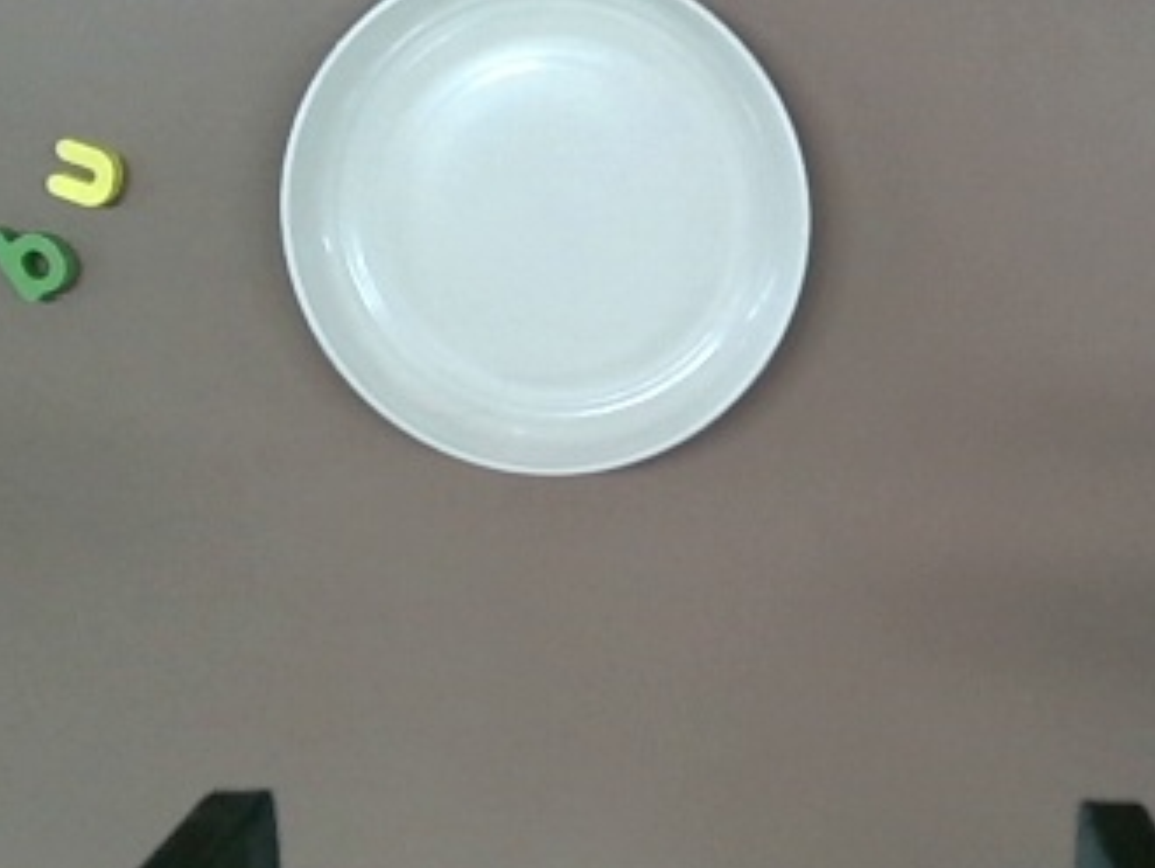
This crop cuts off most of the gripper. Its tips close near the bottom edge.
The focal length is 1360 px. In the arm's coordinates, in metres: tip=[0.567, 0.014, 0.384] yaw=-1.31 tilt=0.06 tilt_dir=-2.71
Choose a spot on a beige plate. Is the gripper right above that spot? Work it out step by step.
Beige plate: at (551, 208)
Spot straight below the gripper: (731, 321)
Error right in the picture ≈ -0.070 m
Error up in the picture ≈ 0.045 m
Picture right, in the arm's axes = (cos(yaw), sin(yaw)) = (cos(-1.31), sin(-1.31)) = (0.258, -0.966)
Picture up, in the arm's axes = (-sin(yaw), cos(yaw)) = (0.966, 0.258)
Move = error right × picture right + error up × picture up = -0.070 × (0.258, -0.966) + 0.045 × (0.966, 0.258) = (0.025, 0.079) m
Goal = tip + move = (0.567, 0.014) + (0.025, 0.079) = (0.592, 0.093) m
Length of the move = √(0.025² + 0.079²) = 0.083 m
Lined up (within 0.02 m)? 0.083 ≥ 0.02, so no
